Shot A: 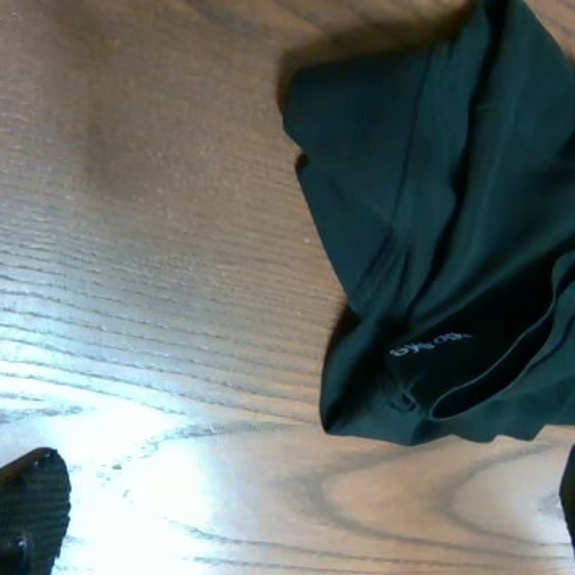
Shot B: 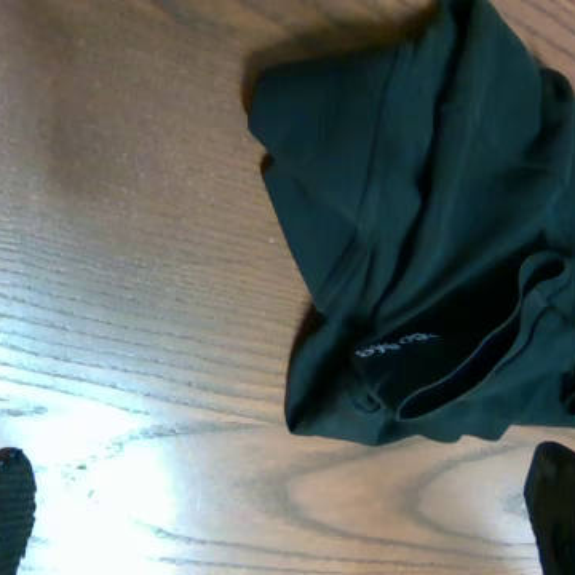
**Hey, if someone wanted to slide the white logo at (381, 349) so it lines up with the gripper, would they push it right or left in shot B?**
left

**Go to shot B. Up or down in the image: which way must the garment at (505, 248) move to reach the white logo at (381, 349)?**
down

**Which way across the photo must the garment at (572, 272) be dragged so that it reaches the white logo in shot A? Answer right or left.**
left

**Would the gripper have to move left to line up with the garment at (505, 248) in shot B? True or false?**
false

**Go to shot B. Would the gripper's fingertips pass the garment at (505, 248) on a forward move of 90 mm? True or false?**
false

